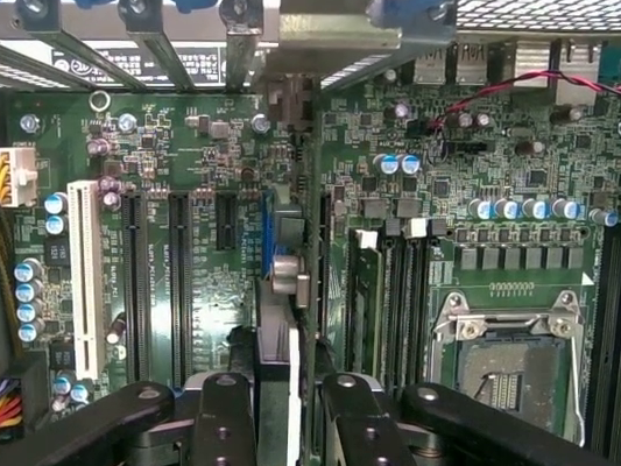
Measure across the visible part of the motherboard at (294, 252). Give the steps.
Physical size ~ 27.3 cm
Opposite edges: (15, 238), (598, 268)
Size in the image = sqrt((598 - 15)**2 + (268 - 238)**2) = 584 px
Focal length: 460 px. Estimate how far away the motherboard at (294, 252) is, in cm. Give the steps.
Distance = focal length * physical size / size in the image = 460 * 27.3 / 584 = 21.5 cm
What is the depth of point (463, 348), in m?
0.217
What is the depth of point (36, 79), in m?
0.163
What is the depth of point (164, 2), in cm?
9.0
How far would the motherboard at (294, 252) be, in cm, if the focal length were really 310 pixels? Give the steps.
Distance = focal length * physical size / size in the image = 310 * 27.3 / 584 = 14.5 cm
